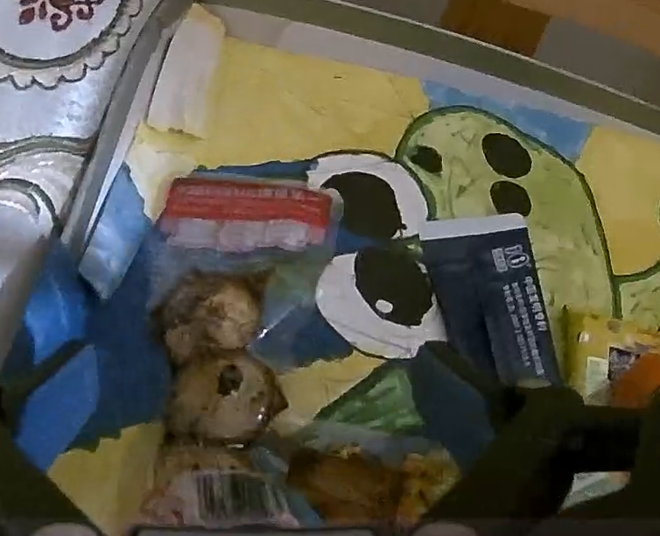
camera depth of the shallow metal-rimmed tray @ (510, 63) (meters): 0.281
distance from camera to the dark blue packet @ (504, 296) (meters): 0.239
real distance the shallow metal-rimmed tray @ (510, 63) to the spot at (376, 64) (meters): 0.063
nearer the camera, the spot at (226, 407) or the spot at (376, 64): spot at (226, 407)
